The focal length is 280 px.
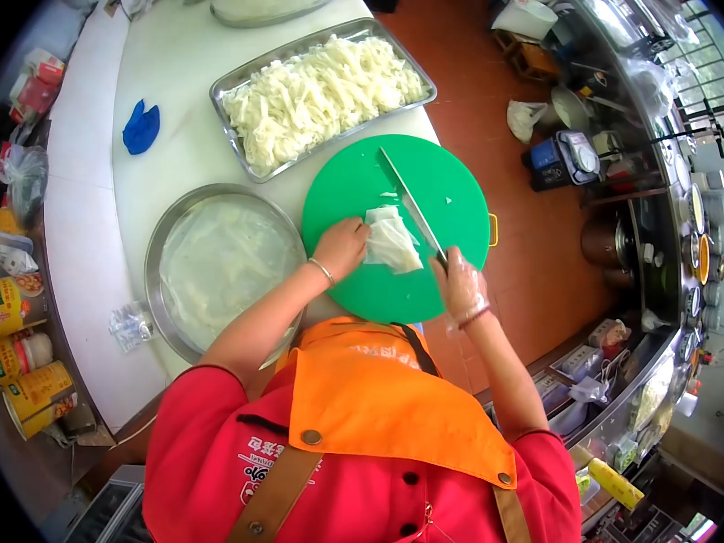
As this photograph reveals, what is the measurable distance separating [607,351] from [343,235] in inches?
71.48

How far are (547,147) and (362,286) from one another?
4.616 feet

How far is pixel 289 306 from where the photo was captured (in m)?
0.42

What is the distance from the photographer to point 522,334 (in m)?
1.43

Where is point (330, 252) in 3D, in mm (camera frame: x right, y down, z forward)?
(-55, -32, 481)

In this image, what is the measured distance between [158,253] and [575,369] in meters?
2.03

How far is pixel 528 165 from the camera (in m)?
1.35

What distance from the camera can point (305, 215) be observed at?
55.9 centimetres

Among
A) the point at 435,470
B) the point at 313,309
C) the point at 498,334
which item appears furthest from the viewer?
the point at 313,309

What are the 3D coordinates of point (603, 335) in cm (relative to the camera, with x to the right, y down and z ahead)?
(153.7, 40.6, 123.8)

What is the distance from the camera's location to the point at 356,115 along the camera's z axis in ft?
1.84

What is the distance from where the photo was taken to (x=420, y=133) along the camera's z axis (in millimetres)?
599

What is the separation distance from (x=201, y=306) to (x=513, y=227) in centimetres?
152.3

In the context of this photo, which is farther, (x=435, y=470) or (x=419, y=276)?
(x=419, y=276)

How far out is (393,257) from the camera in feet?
1.87

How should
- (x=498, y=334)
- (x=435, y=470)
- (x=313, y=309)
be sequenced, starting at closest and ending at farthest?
(x=435, y=470) → (x=498, y=334) → (x=313, y=309)

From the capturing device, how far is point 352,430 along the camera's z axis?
0.19 m

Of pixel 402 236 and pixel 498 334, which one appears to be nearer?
pixel 498 334

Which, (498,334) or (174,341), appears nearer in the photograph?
(498,334)

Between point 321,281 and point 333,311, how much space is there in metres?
0.14

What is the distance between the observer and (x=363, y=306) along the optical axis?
23.12 inches

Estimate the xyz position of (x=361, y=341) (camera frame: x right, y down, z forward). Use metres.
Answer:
(-0.001, 0.110, 0.429)

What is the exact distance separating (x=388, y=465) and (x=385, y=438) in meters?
0.03
